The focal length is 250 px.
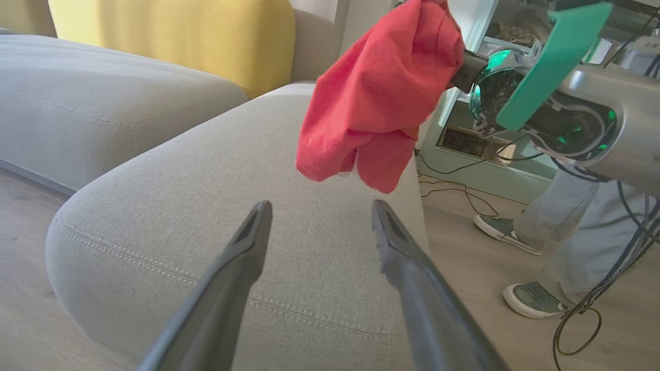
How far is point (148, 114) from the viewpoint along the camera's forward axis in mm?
599

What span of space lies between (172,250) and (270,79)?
885mm

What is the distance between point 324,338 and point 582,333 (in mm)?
898

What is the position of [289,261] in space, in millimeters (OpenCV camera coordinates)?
(-45, 99, 298)

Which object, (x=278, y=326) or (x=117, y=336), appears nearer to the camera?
(x=278, y=326)

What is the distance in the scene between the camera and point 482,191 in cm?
132.7

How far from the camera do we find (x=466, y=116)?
3.958ft

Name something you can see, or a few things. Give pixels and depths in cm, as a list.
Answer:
- seat (180, 206): 33.5 cm

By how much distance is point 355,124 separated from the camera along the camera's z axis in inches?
6.76

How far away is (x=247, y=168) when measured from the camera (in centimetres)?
41.8

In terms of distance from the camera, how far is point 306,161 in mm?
222

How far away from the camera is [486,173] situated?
1.288 m

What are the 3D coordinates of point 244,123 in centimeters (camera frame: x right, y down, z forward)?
(-18.6, -12.0, 56.5)

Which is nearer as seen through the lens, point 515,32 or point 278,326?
point 278,326

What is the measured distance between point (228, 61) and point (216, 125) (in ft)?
1.821

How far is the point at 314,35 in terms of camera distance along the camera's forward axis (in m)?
1.119

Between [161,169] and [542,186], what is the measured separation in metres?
1.586

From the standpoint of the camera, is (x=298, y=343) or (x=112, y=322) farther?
(x=112, y=322)
